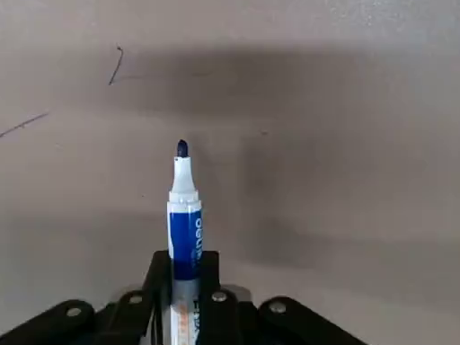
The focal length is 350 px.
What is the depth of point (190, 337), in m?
0.140
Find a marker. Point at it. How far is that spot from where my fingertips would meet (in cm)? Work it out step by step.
Where the fingertips would meet: at (188, 266), depth ≈ 15.6 cm
Marker: at (183, 206), depth ≈ 13.9 cm
Ahead = object depth - fingertip depth = 13.9 - 15.6 = -1.7 cm
Right of the fingertips ≈ -0.1 cm
Down from the fingertips ≈ -3.0 cm
Straight-line distance = sqrt(ahead^2 + right^2 + down^2) = sqrt((-1.7)^2 + (-0.1)^2 + (-3.0)^2) = 3.4 cm
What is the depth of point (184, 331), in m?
0.140
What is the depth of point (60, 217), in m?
0.217
